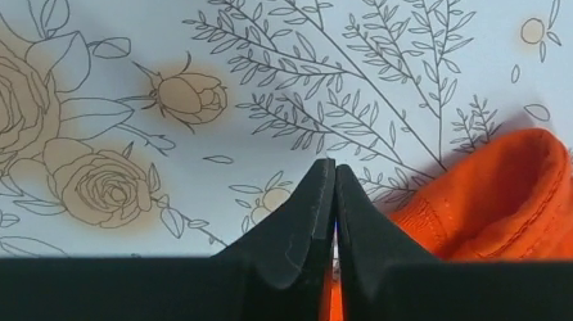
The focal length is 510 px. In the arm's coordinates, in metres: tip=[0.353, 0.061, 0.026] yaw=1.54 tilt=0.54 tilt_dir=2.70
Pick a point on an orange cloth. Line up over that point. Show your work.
Orange cloth: pixel (510, 202)
Where the gripper would land: (323, 156)
Gap right in the picture ≈ 0.058 m
Gap up in the picture ≈ -0.015 m
Picture right, in the arm's axes = (cos(yaw), sin(yaw)) = (cos(1.54), sin(1.54)) = (0.031, 1.000)
Picture up, in the arm's axes = (-sin(yaw), cos(yaw)) = (-1.000, 0.031)
Move = gap right * picture right + gap up * picture up = 0.058 * (0.031, 1.000) + (-0.015) * (-1.000, 0.031) = (0.017, 0.058) m
Goal = tip + move = (0.353, 0.061) + (0.017, 0.058) = (0.370, 0.119) m
Distance to move = sqrt(0.017^2 + 0.058^2) = 0.060 m
Lined up already (within 0.02 m)? 0.060 >= 0.02, so no
